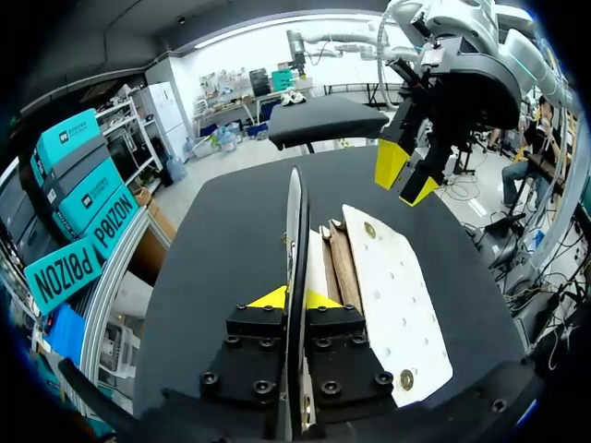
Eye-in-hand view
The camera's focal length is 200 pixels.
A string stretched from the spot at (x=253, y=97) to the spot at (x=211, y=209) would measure 4.1 m.
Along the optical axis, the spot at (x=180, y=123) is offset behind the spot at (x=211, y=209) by 2.8 m.
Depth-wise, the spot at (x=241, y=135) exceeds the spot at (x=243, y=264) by 3.4 m.
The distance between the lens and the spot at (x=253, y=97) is 3.6 m.
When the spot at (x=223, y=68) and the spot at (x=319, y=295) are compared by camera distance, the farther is the spot at (x=223, y=68).
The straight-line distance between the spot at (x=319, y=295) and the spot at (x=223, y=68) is 5.0 m.
